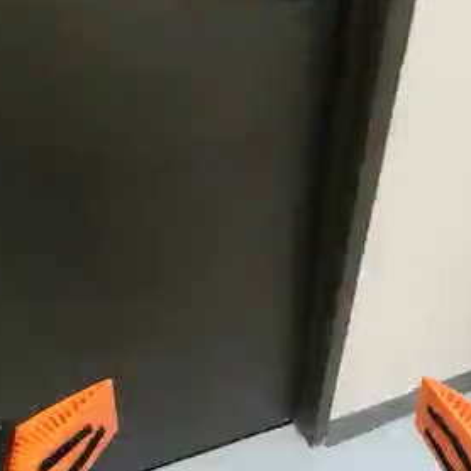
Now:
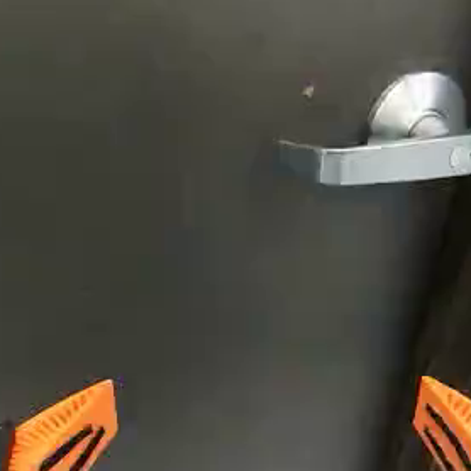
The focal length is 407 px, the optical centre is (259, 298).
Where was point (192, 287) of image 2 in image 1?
[149, 78]
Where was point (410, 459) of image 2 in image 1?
[328, 252]
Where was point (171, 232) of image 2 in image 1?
[131, 27]
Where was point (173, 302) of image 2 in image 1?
[136, 91]
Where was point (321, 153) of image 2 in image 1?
out of view
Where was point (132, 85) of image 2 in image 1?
out of view
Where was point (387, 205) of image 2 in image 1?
[287, 17]
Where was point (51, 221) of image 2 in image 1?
[45, 9]
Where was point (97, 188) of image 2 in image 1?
out of view
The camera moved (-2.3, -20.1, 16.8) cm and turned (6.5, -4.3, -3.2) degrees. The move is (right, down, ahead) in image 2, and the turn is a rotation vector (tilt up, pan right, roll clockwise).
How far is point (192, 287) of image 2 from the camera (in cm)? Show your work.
Match in image 1: (149, 78)
Lens distortion: small
Without the rotation = (149, 78) rotated by (-6.5, 4.3, 3.2) degrees = (196, 133)
Disparity in y = 133 - 287 = -154 px
Pixels from centre = 133 - 298 = -165 px
Depth = (focal length × move down - pixels from centre × move ahead) / disparity = (407 × (-20.1) - (-165) × 16.8) / (-154) = (-8180.7 - (-2772)) / (-154) = -5408.7 / (-154) = 35.1 cm
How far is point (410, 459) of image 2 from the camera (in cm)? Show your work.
Match in image 1: (328, 252)
Lens distortion: small
Without the rotation = (328, 252) rotated by (-6.5, 4.3, 3.2) degrees = (361, 303)
Disparity in y = 303 - 459 = -156 px
Pixels from centre = 303 - 298 = 5 px
Depth = (focal length × move down - pixels from centre × move ahead) / disparity = (407 × (-20.1) - 5 × 16.8) / (-156) = (-8180.7 - 84) / (-156) = -8264.7 / (-156) = 53.0 cm
